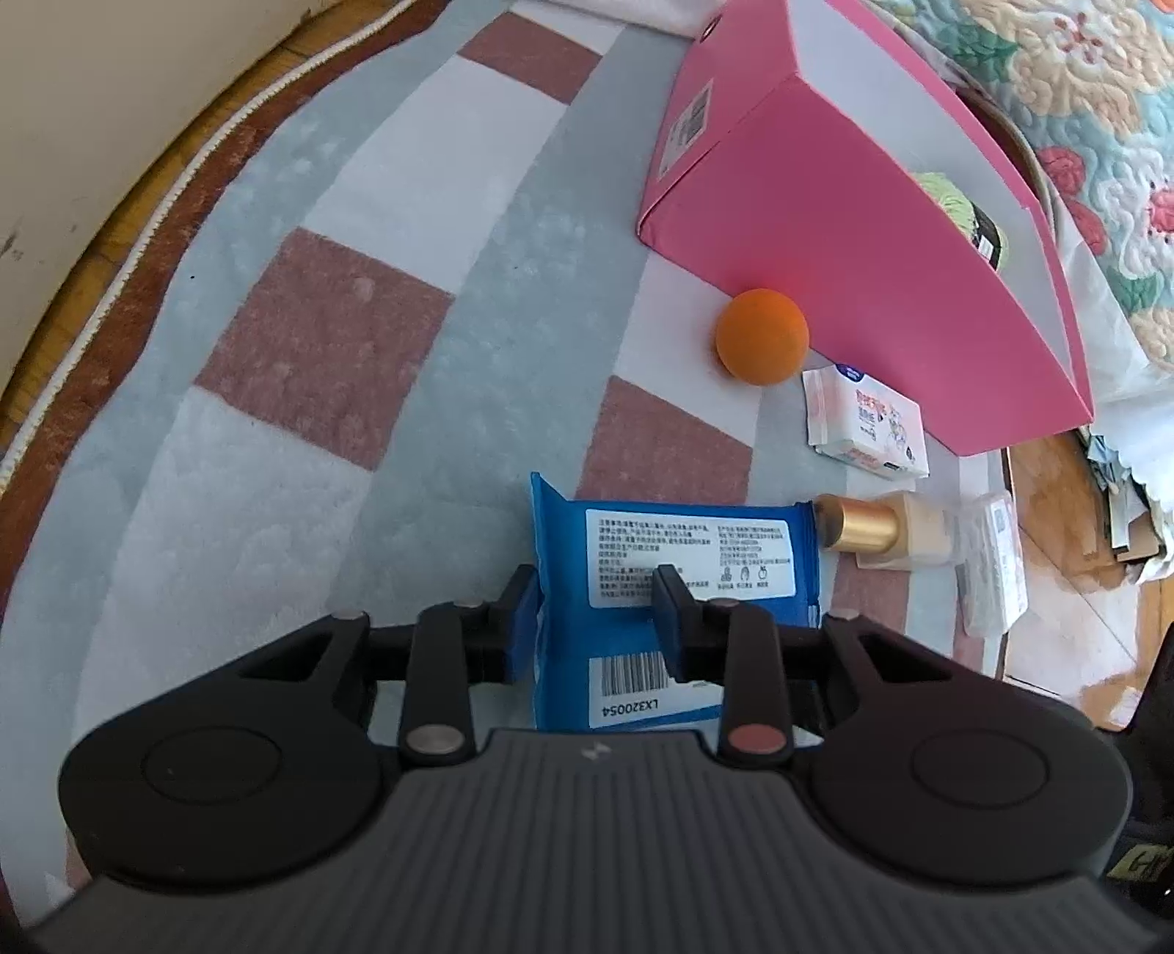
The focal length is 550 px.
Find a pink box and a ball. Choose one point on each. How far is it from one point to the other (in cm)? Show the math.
Pink box: at (800, 114), depth ≈ 14.6 cm
Ball: at (760, 336), depth ≈ 20.5 cm
Difference across the image ≈ 6.6 cm
Depth difference = 20.5 − 14.6 = 5.9 cm
Distance = √(difference across the image² + depth difference²) = √(6.6² + 5.9²) = 8.9 cm
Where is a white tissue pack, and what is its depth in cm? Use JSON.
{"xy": [866, 425], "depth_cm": 23.8}
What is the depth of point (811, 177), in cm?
16.9
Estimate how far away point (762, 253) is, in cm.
21.4
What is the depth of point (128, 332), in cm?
12.6
